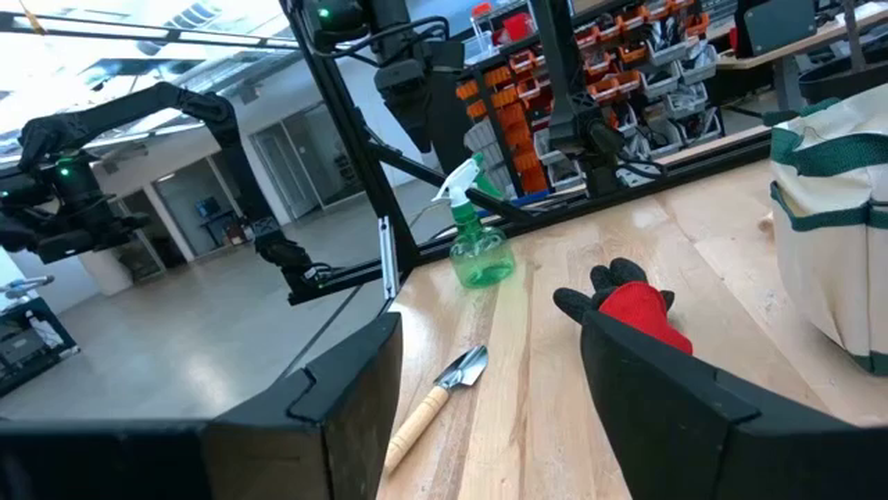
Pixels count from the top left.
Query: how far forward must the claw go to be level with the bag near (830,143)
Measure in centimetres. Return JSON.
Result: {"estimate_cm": 16.0}
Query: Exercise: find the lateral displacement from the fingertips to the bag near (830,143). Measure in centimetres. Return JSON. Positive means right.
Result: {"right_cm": 20.5}
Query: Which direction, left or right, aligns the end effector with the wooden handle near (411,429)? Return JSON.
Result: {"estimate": "left"}
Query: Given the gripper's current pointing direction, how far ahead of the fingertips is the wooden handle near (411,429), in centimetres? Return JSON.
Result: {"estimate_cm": 20.9}
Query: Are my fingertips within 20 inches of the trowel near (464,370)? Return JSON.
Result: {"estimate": true}
